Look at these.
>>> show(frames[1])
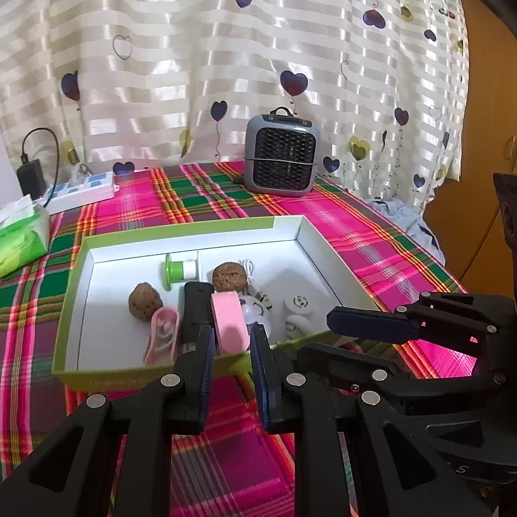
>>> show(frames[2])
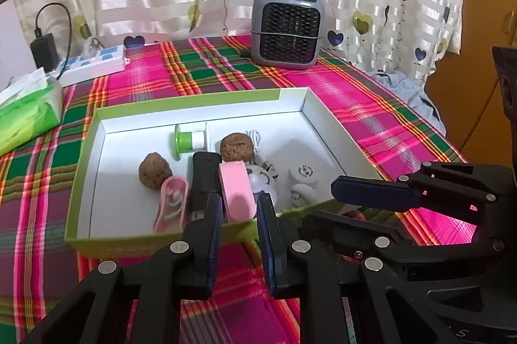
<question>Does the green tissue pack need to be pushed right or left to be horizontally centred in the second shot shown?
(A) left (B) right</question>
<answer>B</answer>
